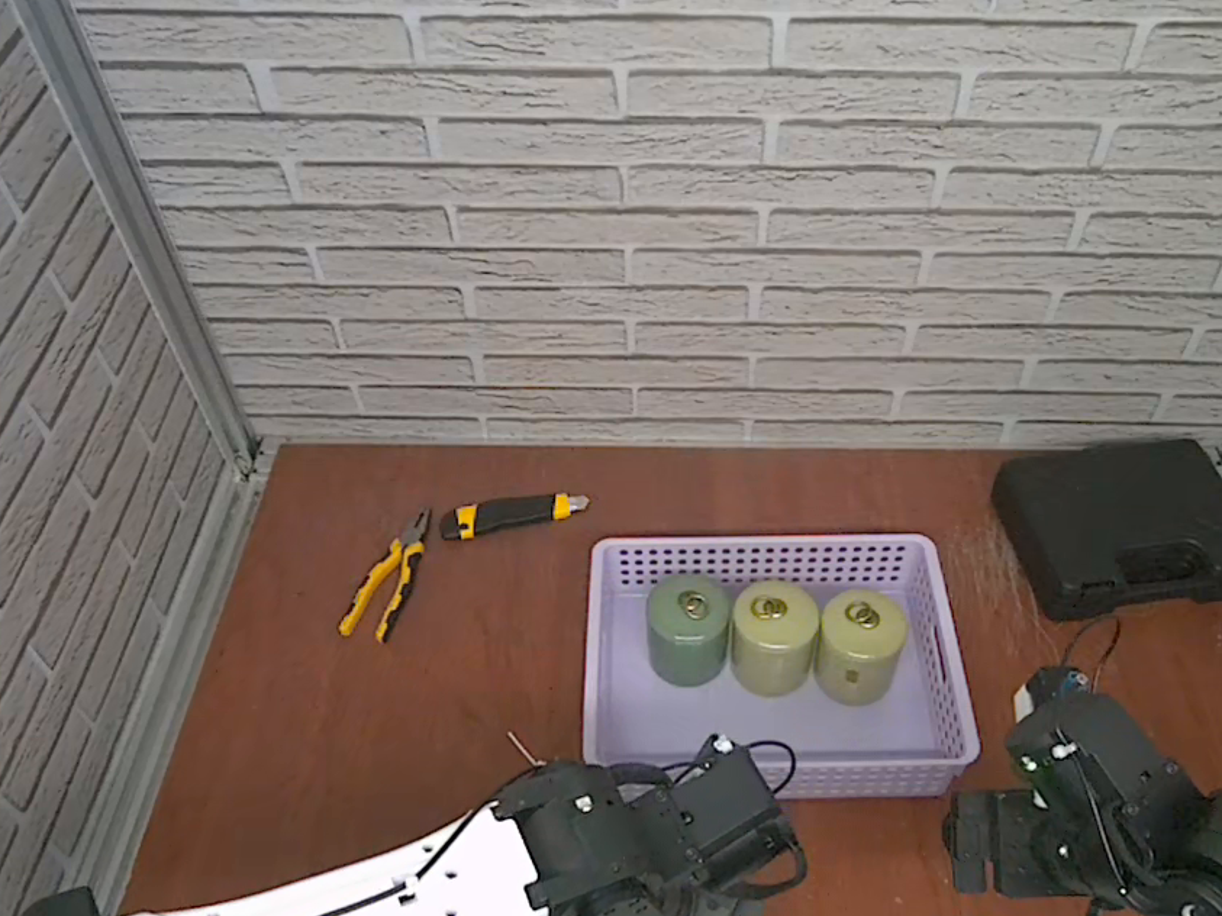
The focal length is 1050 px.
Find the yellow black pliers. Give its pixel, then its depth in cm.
(409, 548), 111.7 cm
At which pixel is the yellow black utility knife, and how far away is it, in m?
(467, 522), 1.138 m
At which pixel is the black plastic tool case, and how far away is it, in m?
(1092, 532), 1.073 m
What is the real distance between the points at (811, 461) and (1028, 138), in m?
0.412
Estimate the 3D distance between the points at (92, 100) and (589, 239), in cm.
45.1
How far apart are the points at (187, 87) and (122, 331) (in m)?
0.240
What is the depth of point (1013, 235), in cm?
105.2
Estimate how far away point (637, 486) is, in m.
1.210
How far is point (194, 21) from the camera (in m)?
0.888
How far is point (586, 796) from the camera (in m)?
0.526
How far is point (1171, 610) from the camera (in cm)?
108.9
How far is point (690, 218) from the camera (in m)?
1.039
